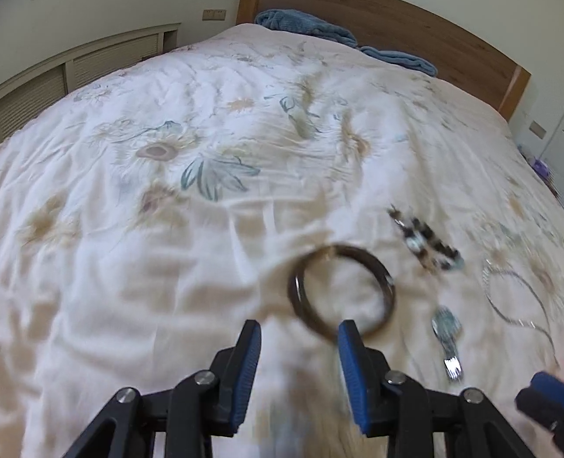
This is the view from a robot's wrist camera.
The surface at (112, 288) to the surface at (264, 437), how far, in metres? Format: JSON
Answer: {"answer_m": 0.123}
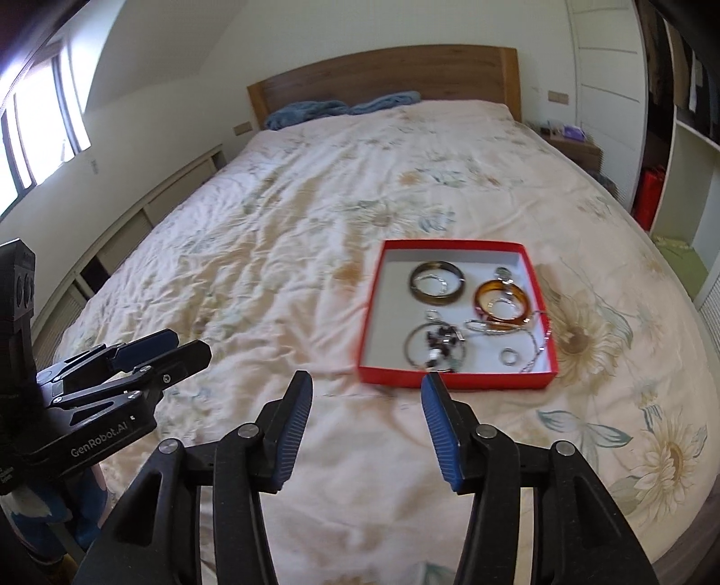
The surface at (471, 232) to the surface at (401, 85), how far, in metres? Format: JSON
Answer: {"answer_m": 1.580}
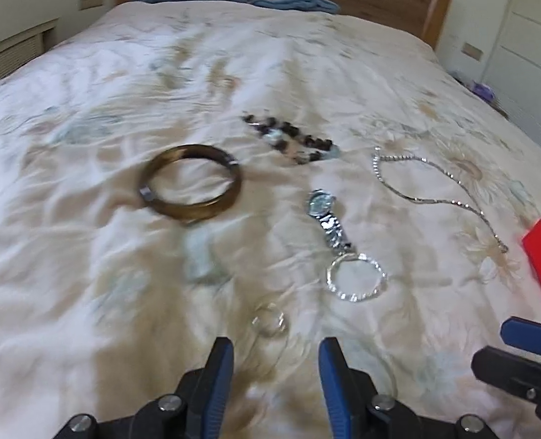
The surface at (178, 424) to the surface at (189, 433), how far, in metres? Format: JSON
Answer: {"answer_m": 0.005}
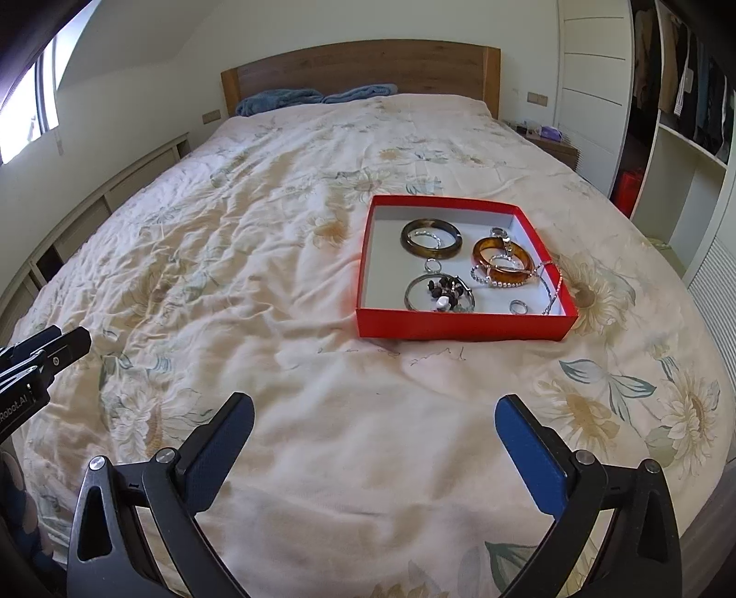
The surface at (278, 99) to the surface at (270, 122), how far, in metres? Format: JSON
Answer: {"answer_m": 0.165}
